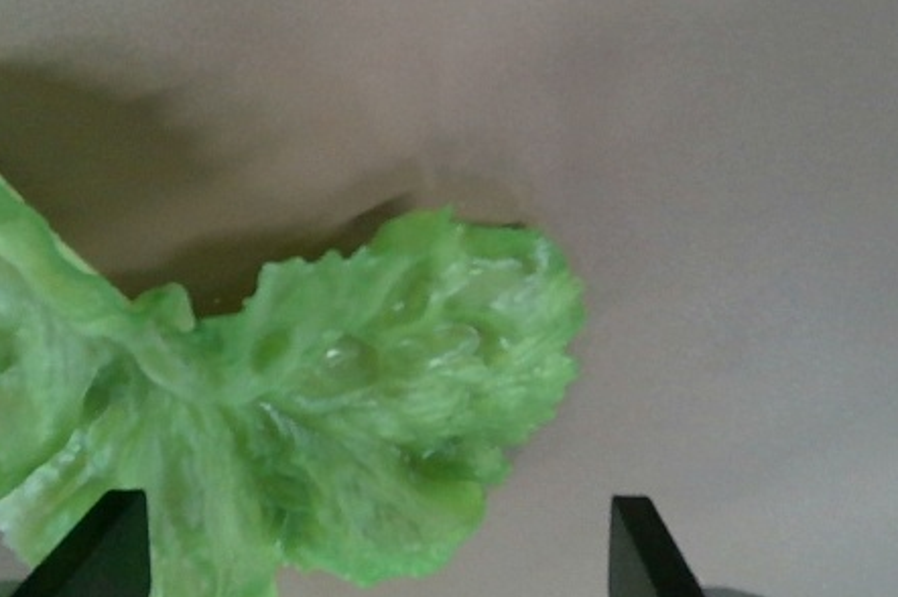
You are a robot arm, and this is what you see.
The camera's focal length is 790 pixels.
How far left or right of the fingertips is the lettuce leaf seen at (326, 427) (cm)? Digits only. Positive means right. -1.3
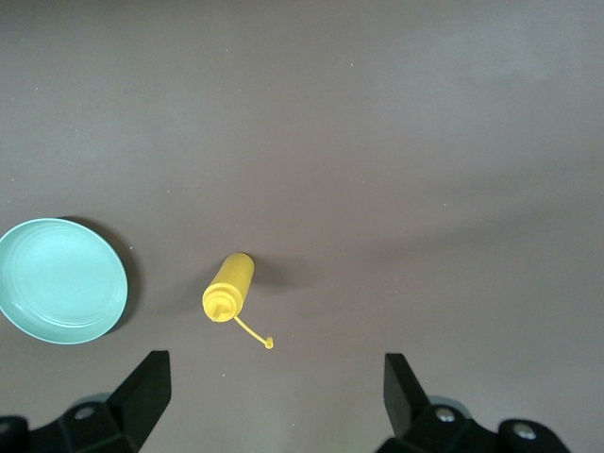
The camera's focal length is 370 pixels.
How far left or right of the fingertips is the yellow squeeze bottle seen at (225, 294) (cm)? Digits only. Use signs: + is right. -7.7
